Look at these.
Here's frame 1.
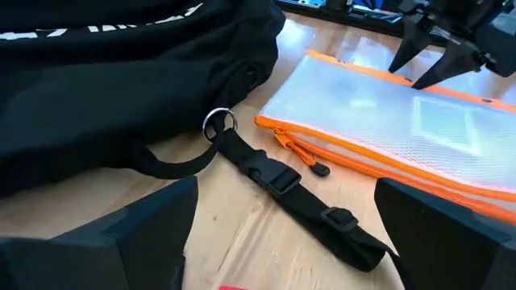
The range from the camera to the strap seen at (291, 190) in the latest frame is 8.8 inches.
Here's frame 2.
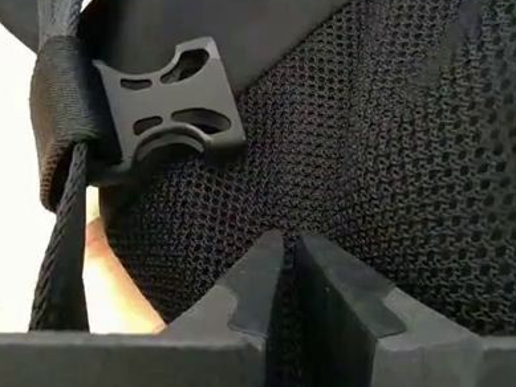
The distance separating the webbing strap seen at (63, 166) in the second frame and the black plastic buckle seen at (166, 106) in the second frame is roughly 1.2 inches.
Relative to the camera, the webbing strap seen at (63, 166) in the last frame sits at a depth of 3.7 inches.
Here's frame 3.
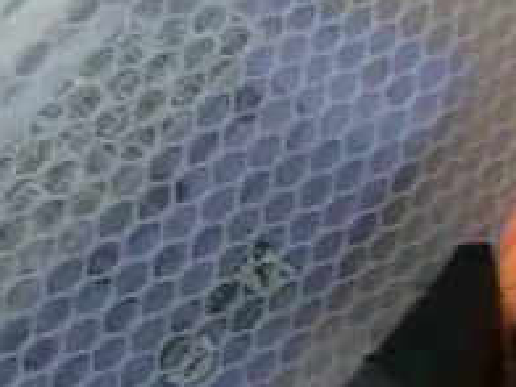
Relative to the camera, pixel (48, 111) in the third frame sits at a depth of 4.7 inches.
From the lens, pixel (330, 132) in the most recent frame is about 4.5 inches away.
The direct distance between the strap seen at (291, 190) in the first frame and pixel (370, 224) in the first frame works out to 2.8 inches.
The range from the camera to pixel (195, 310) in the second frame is 2.6 inches.
